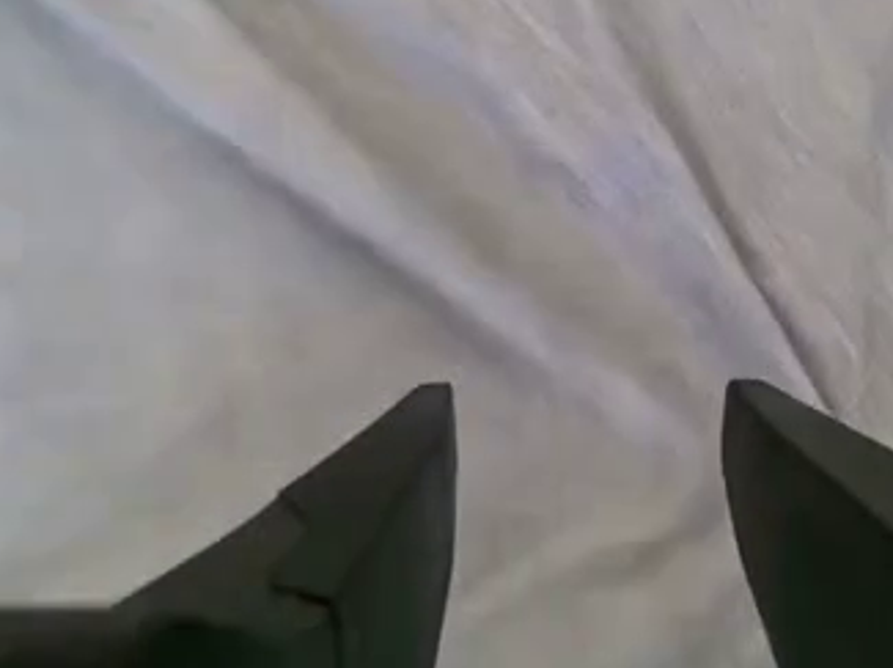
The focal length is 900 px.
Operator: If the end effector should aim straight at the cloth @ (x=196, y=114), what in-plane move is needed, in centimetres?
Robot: 8 centimeters left, 2 centimeters up
